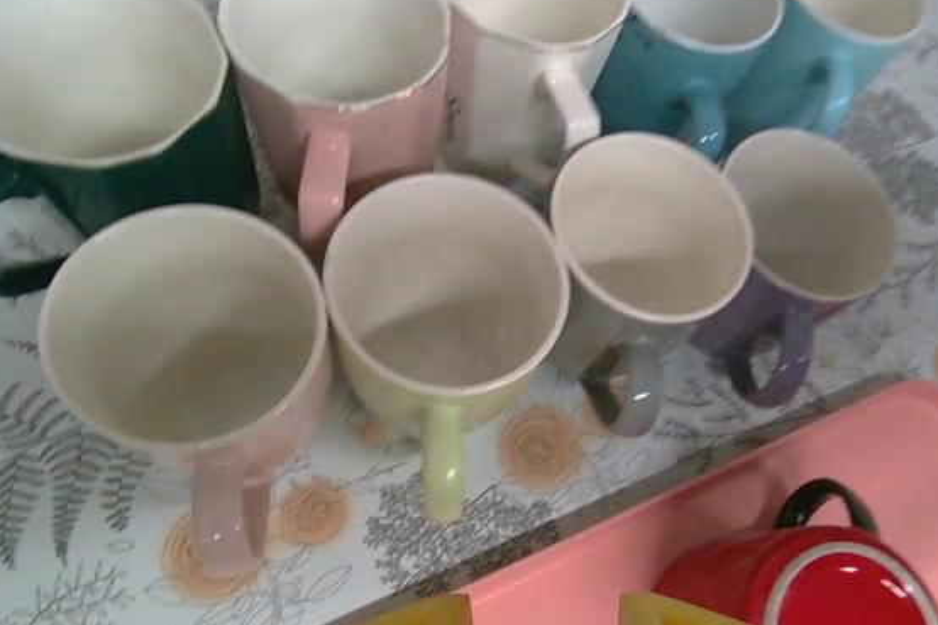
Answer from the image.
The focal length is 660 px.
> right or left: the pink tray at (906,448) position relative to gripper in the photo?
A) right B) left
A
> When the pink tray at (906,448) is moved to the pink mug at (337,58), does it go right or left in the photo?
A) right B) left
B
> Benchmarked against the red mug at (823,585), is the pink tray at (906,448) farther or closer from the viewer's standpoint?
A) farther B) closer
A
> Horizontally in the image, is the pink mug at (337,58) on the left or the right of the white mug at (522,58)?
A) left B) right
A
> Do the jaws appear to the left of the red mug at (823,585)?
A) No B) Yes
B
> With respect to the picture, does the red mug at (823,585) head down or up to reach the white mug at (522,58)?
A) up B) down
A
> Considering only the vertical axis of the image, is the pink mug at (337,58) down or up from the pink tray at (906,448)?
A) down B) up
B
